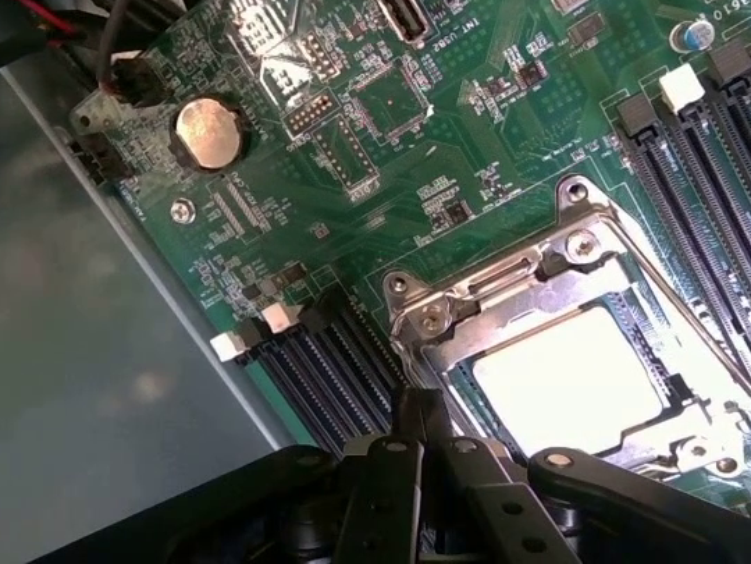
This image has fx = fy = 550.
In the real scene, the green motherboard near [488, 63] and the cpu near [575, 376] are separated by 9 cm, point to point.
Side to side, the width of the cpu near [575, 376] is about 4 cm.
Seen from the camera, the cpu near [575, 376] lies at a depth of 15 cm.
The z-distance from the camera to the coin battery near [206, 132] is 16 cm.
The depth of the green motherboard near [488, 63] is 14 cm.
